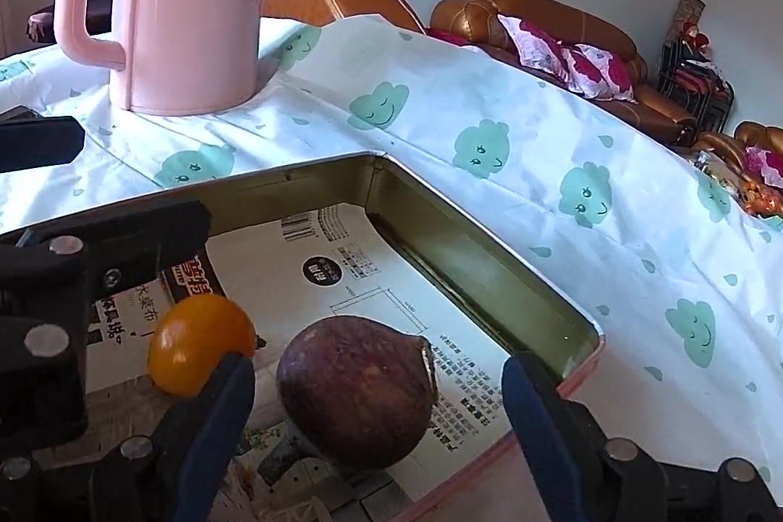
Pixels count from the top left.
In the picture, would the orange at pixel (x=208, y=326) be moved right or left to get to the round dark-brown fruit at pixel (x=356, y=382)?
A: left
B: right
B
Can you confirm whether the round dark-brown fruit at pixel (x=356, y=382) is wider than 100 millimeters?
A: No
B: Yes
A
